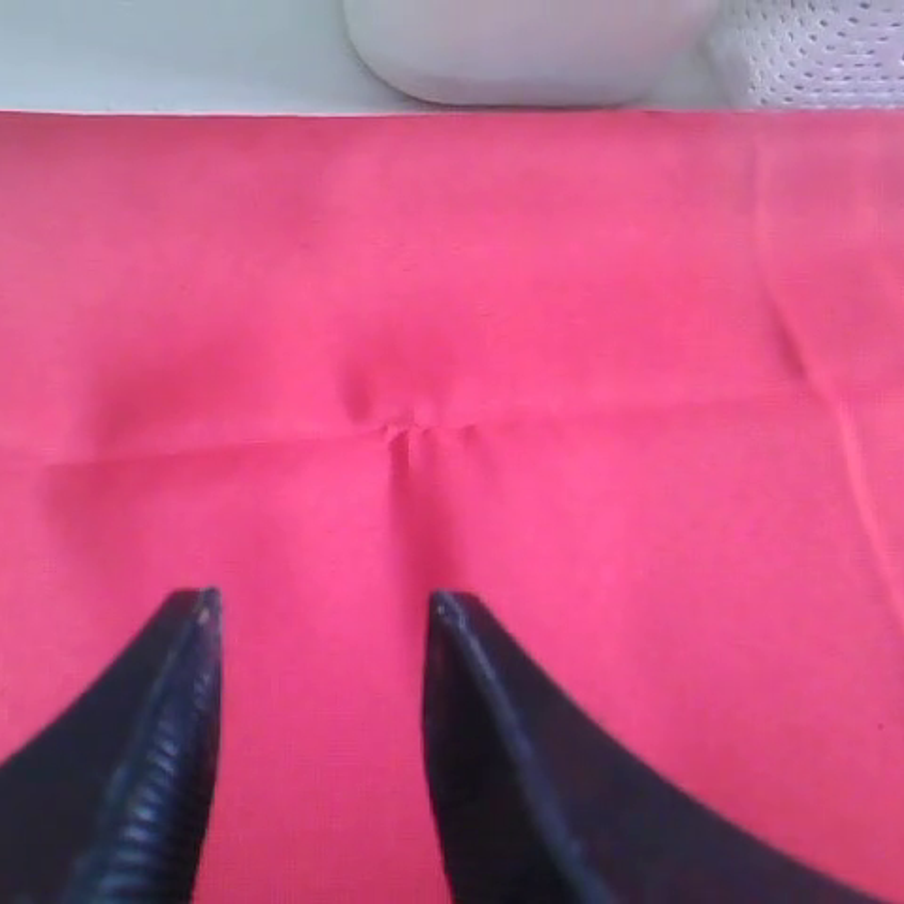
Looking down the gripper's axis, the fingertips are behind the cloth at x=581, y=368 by 24.2 cm.
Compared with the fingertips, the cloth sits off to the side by 9.8 cm right.
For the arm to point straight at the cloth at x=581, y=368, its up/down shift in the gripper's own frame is 3.9 cm down.
